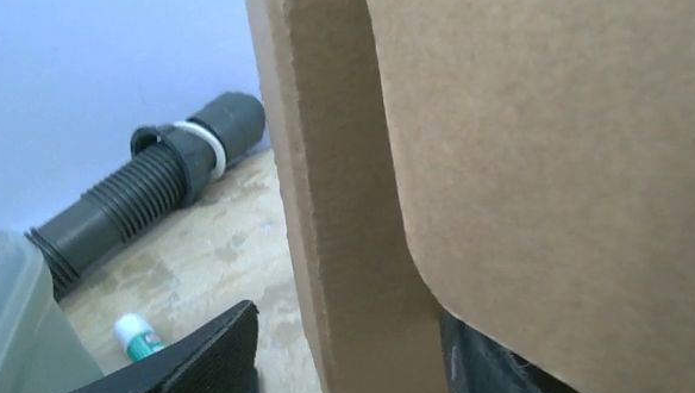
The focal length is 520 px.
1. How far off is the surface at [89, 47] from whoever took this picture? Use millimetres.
Roughly 422 millimetres.
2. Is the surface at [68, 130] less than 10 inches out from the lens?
No.
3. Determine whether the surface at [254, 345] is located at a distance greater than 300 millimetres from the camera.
No.
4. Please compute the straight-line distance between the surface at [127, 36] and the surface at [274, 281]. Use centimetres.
Roughly 24.3 centimetres.
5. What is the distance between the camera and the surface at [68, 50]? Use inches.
Roughly 16.4 inches.
